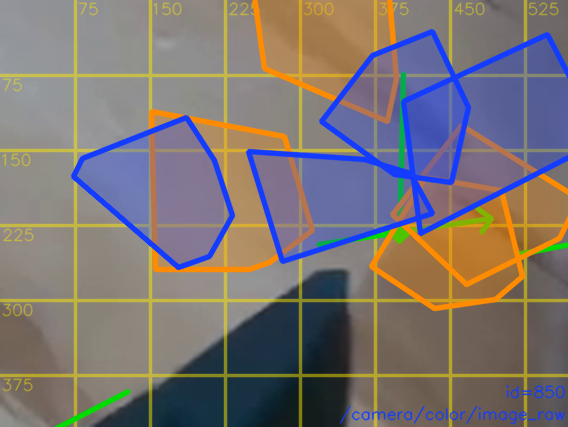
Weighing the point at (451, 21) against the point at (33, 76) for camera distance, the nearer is the point at (451, 21).
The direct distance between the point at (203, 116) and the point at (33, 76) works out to 3.1 cm.
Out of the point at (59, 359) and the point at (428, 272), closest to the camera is the point at (428, 272).
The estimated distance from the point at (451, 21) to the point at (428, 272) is 3.8 cm.
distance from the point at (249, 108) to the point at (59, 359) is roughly 5.8 cm
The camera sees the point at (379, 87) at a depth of 13.7 cm.
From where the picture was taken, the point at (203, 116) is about 15.0 cm away.
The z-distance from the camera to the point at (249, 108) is 14.7 cm.
